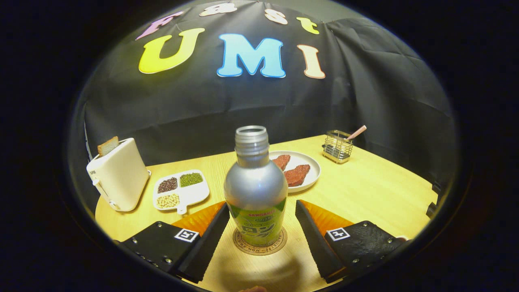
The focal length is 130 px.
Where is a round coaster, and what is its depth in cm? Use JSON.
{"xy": [254, 250], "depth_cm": 13.7}
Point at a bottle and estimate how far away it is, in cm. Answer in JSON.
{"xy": [254, 185], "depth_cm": 9.6}
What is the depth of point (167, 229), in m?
0.061
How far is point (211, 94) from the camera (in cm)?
43.0
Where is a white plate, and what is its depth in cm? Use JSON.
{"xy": [300, 159], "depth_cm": 39.6}
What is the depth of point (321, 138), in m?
0.625
